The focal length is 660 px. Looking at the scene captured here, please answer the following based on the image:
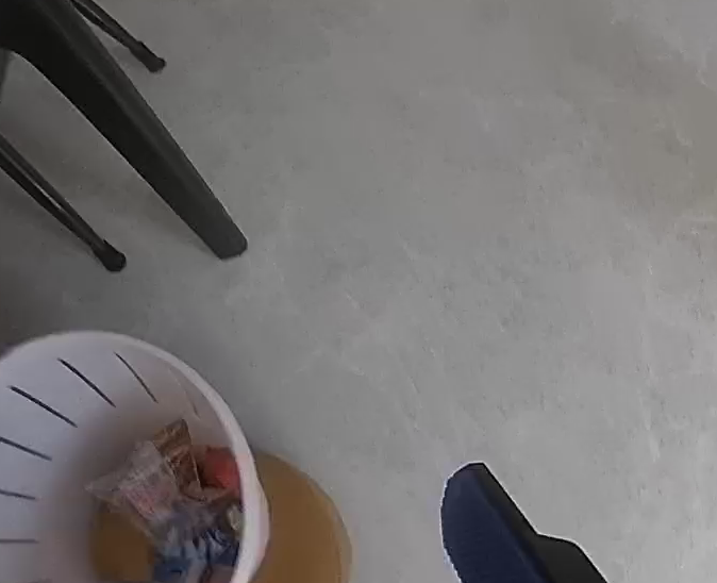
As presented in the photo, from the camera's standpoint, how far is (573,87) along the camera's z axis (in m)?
1.082

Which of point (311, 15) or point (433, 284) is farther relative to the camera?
point (311, 15)

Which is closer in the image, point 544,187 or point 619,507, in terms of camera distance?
point 619,507

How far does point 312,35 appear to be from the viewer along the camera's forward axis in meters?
1.154

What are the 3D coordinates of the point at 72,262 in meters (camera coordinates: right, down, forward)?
(-0.474, -0.050, 1.020)

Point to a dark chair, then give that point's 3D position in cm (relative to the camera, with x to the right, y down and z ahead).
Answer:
(81, 71), at (-25.0, -20.9, 54.8)

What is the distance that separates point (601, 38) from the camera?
3.671 feet

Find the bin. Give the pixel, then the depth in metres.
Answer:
(18, 445), 0.476 metres

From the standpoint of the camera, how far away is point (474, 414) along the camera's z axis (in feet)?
2.973

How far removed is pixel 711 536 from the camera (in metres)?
0.824

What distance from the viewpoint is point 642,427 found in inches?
34.86

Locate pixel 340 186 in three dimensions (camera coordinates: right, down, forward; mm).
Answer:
(-25, -166, 1040)

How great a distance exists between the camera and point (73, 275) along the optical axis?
1.010 metres

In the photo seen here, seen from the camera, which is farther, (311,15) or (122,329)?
(311,15)

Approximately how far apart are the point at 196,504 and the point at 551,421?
541 mm

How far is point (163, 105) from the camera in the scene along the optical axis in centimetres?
112.0

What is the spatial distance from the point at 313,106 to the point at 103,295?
477mm

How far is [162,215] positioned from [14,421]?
62.9cm

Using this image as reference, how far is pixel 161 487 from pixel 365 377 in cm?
42.0
